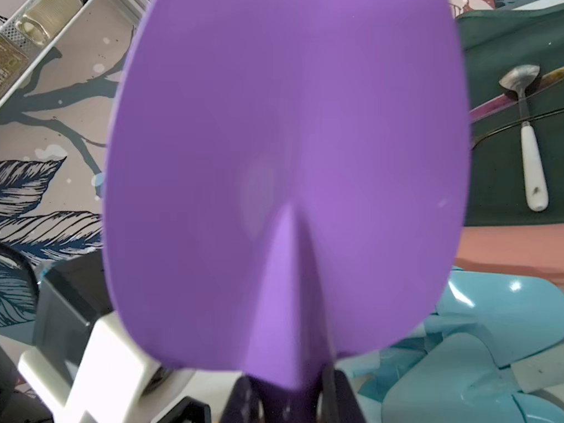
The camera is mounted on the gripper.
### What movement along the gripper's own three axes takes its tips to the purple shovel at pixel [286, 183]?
0.1 cm left, 5.8 cm up, 0.4 cm back.

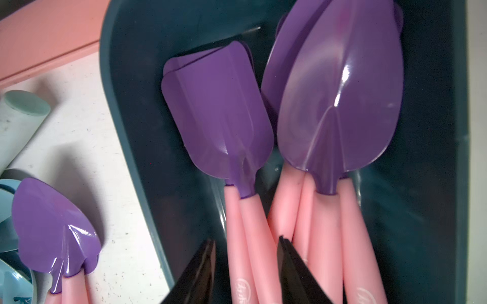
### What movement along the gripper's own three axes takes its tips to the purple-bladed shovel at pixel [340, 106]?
5.4 cm right, 6.5 cm up, 3.6 cm forward.

